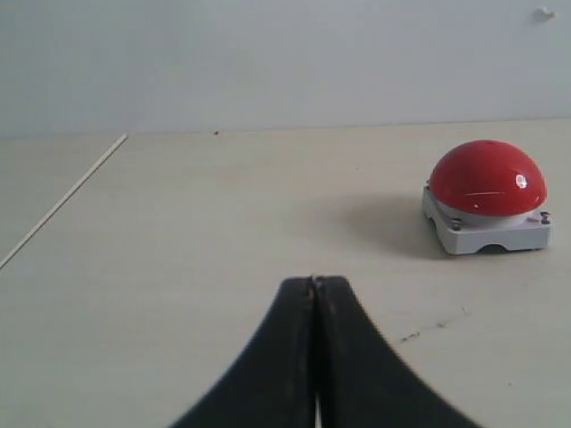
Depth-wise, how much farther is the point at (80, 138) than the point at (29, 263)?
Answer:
0.239m
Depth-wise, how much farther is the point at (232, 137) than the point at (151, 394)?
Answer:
0.336m
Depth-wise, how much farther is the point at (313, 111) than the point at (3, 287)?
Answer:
0.202m
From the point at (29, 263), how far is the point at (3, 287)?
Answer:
0.033m
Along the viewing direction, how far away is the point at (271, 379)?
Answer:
0.080m
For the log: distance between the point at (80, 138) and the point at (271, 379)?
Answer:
0.744m
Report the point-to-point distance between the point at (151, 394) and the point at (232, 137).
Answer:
0.398m
